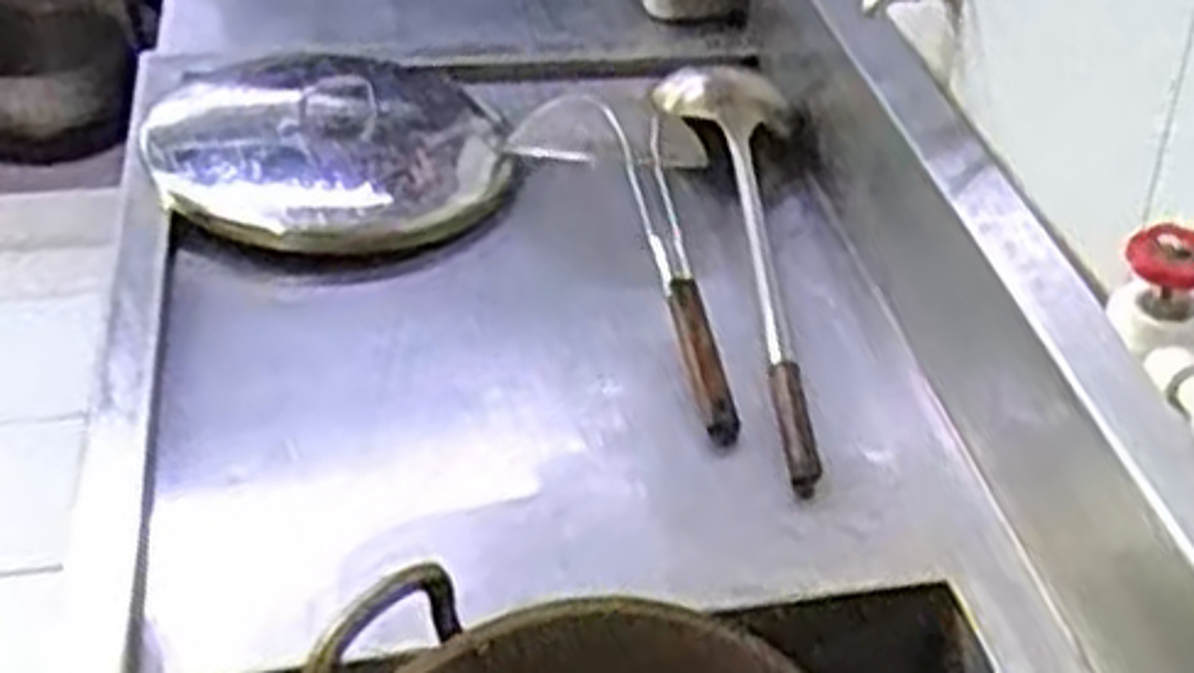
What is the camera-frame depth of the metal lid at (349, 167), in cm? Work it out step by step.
Edges: (141, 158), (515, 160)
True span across the view ≈ 31.8 cm
Span in the image = √((515 − 141)² + (160 − 158)²) = 374 px
Focal length ≈ 1560 px
Depth = focal length × true span ÷ span in the image = 1560 × 31.8 ÷ 374 = 132.6 cm
